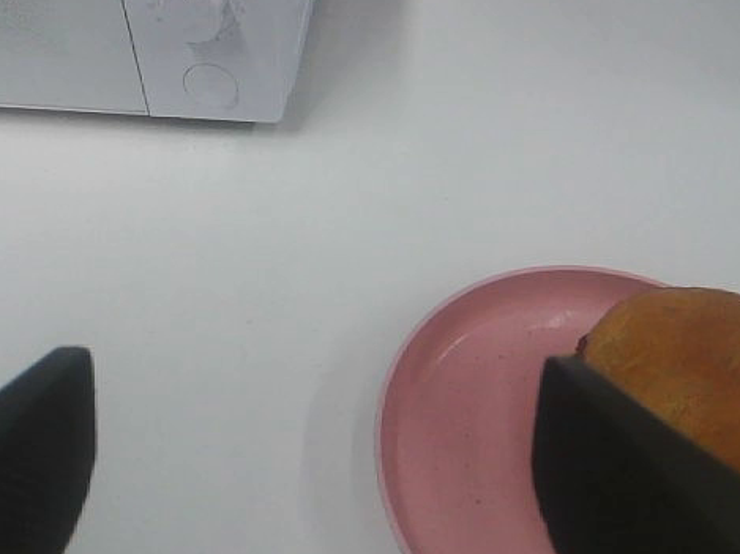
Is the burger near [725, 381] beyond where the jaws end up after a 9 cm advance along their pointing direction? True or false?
True.
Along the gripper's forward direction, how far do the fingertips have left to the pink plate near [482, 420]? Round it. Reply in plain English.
Counting only the direction the gripper points, the pink plate near [482, 420] is ahead of the jaw tips by 22 cm.
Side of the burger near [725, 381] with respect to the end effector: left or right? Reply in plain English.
Relative to the gripper, the burger near [725, 381] is on the right.
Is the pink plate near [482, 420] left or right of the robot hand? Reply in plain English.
In the photo, the pink plate near [482, 420] is found to the right of the gripper.
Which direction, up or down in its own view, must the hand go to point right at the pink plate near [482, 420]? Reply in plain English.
In the wrist camera image, pointing straight at the pink plate near [482, 420] requires the gripper to move down.
